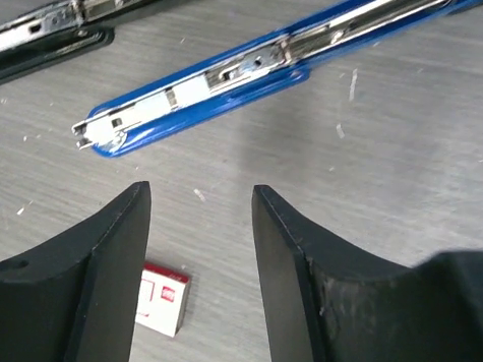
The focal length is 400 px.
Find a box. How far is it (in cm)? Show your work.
Location: (165, 287)
Edge pixels: (156, 330), (167, 270)
Size in pixels = sqrt((167 - 156)**2 + (330 - 270)**2) = 61 px
Physical size ~ 4.1 cm
Distance from the camera = focal length * physical size / size in pixels = 400 * 4.1 / 61 = 26.9 cm
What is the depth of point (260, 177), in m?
0.244
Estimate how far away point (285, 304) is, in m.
0.085
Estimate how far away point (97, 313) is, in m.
0.076
